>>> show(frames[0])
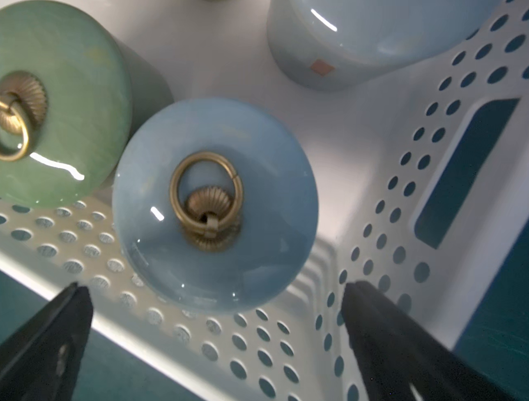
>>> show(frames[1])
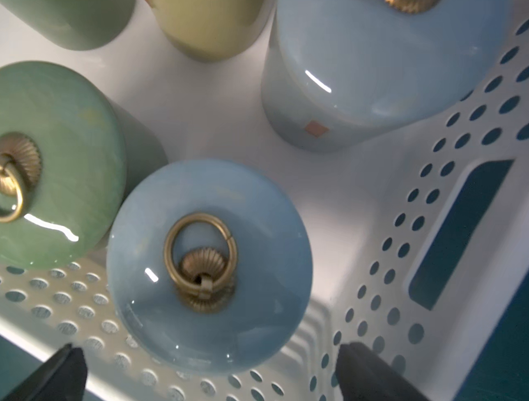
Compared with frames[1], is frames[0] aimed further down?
yes
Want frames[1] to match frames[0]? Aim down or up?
down
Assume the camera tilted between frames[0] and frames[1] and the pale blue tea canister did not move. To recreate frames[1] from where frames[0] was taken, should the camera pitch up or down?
up
